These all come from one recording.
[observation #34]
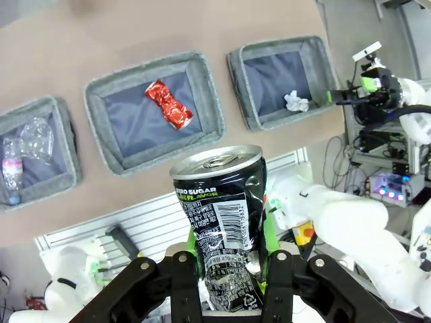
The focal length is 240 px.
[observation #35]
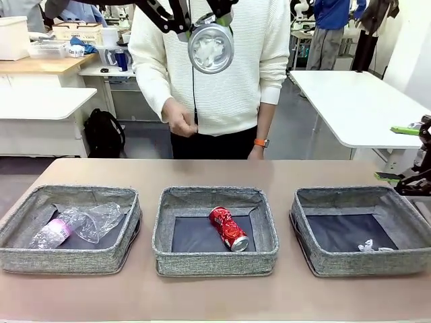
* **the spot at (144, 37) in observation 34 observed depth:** 53.7 cm
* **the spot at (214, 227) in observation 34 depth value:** 11.6 cm
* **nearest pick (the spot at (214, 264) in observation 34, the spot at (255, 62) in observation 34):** the spot at (214, 264) in observation 34
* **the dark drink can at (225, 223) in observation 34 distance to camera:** 11.6 cm
